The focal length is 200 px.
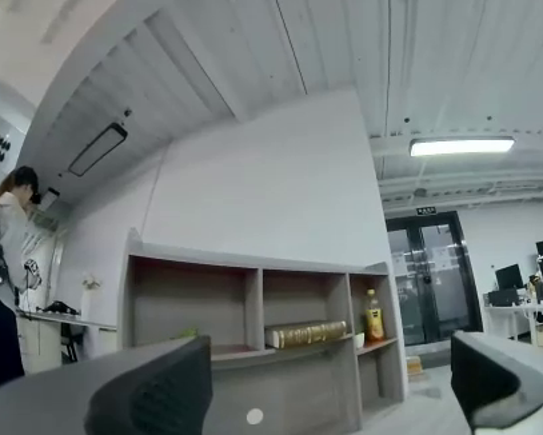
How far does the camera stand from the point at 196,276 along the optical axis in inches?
22.39

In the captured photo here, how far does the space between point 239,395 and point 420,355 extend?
3300 millimetres

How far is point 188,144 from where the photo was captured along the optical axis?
2.079 m

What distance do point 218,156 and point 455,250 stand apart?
403.3cm

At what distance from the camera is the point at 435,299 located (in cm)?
250.0

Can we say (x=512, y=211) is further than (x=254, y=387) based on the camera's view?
Yes

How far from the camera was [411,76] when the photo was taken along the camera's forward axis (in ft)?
4.262

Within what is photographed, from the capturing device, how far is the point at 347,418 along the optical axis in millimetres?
459

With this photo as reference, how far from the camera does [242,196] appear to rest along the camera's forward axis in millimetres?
1437

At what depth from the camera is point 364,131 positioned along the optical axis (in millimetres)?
1259

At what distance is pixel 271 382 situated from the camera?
0.513 m

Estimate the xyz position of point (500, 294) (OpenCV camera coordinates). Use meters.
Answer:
(3.371, 1.123, 1.600)

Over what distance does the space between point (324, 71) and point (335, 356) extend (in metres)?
1.952

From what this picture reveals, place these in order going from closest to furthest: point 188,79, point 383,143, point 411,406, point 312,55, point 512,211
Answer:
point 411,406, point 312,55, point 188,79, point 383,143, point 512,211

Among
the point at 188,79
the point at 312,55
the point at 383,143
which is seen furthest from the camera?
the point at 383,143

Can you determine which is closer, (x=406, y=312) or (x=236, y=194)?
(x=236, y=194)

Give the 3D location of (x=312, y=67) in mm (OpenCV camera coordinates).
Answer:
(262, -1245, 1463)

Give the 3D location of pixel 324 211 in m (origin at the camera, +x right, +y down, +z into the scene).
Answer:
(0.300, -0.038, 1.121)

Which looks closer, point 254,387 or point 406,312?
point 254,387

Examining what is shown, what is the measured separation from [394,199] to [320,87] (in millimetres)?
2338

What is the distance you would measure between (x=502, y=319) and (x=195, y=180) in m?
5.038

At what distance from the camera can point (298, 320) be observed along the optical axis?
24.86 inches

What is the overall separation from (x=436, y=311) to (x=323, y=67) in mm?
3862
